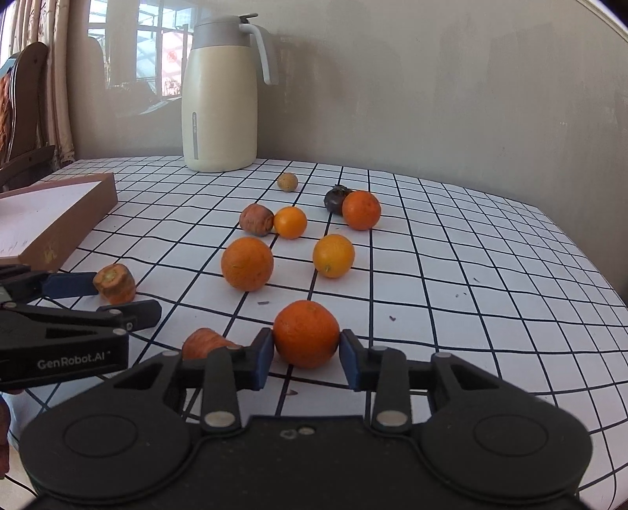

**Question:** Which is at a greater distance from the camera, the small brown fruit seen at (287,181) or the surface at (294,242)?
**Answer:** small brown fruit seen at (287,181)

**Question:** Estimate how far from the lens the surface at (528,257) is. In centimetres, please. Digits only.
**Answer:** 30.2

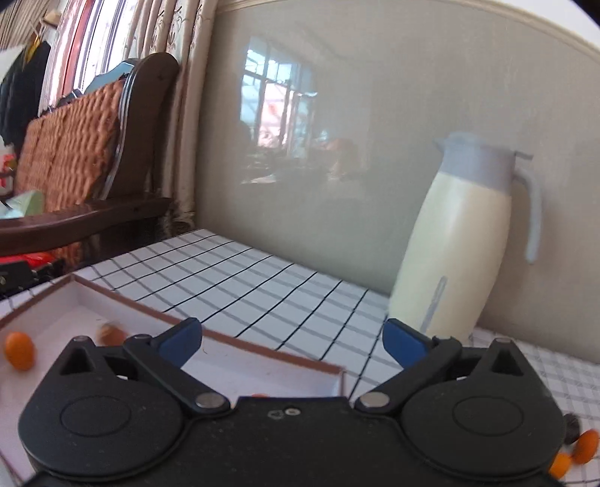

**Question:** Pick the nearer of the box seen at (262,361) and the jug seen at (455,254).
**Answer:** box

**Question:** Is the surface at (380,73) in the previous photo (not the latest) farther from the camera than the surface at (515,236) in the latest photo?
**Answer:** Yes

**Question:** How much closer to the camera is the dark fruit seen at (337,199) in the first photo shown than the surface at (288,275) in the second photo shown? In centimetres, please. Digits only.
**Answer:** 14.0

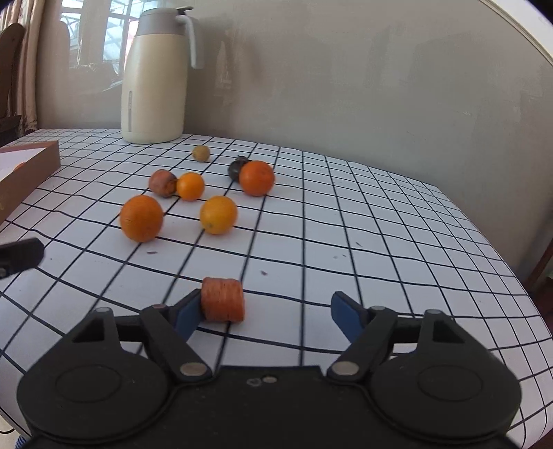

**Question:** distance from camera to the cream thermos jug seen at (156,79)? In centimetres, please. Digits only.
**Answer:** 37.3

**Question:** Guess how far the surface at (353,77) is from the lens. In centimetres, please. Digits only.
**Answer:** 45.1

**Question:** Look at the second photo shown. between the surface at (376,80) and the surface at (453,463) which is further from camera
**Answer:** surface at (376,80)

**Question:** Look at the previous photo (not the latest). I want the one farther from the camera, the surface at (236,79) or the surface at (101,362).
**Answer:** surface at (236,79)

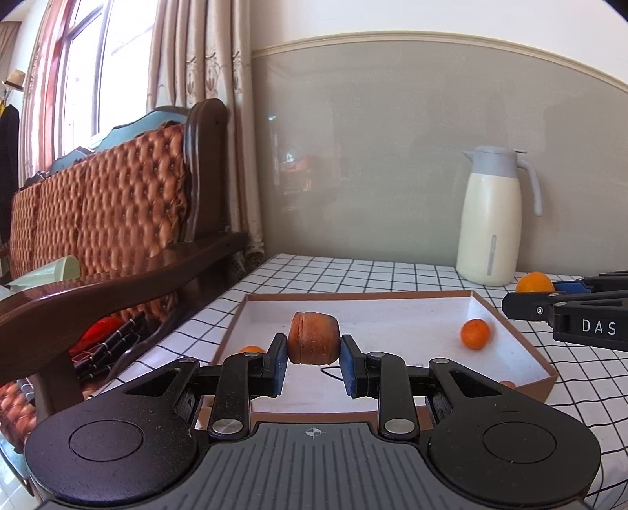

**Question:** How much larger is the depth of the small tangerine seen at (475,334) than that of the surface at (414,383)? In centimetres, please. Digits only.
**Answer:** 23.0

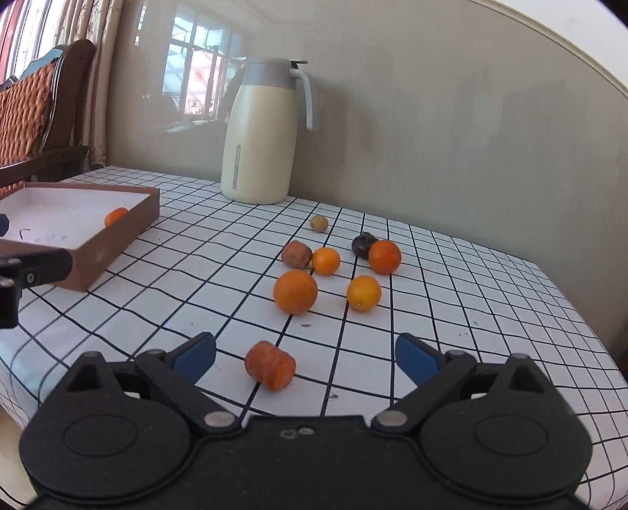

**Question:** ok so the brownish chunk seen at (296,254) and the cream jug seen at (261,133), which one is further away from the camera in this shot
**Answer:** cream jug

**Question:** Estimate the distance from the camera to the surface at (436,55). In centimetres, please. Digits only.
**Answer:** 44.2

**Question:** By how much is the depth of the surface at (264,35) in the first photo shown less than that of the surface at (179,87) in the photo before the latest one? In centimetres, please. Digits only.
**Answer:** 28.6

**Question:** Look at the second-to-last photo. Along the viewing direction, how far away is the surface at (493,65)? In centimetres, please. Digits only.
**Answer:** 47.5

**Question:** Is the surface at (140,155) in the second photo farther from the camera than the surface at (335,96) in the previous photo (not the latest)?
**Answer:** No

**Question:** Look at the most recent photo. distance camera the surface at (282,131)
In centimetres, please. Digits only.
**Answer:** 47.9

